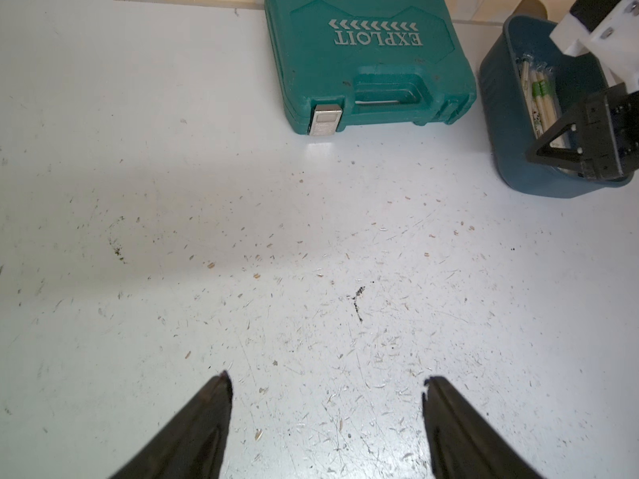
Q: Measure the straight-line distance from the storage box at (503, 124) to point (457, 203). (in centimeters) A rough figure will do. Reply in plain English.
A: Looks like 12 centimeters.
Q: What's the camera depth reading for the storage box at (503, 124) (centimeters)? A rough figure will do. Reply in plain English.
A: The depth is 35 centimeters.
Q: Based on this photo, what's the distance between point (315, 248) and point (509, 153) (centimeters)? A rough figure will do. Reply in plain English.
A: Just about 29 centimeters.
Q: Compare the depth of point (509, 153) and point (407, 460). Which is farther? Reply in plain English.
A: Point (509, 153) is more distant.
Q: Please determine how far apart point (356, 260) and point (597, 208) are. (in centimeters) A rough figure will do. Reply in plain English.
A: My estimate is 39 centimeters.
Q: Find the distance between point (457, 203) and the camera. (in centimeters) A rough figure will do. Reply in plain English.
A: Depth: 34 centimeters.
